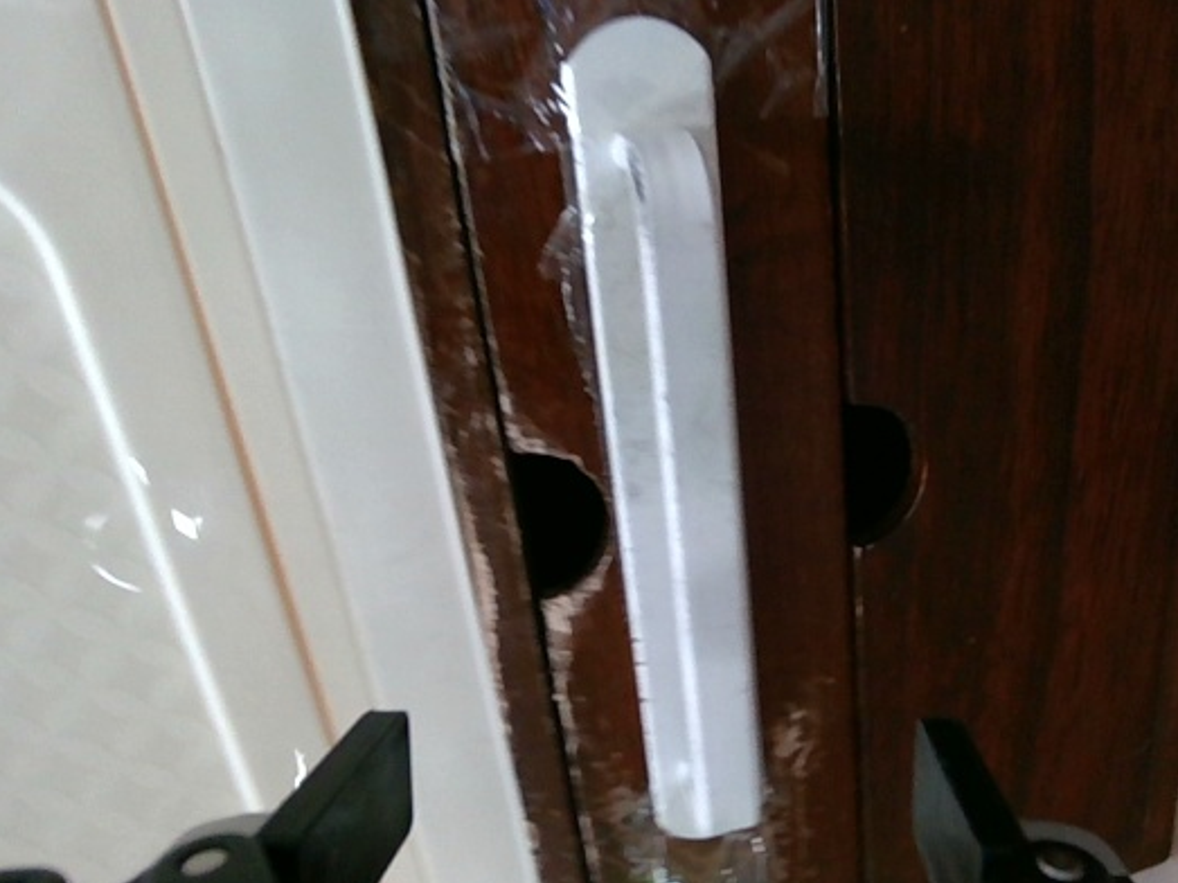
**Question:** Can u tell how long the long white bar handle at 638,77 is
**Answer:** 19.6 centimeters

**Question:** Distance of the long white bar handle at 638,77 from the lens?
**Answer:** 17.5 centimeters

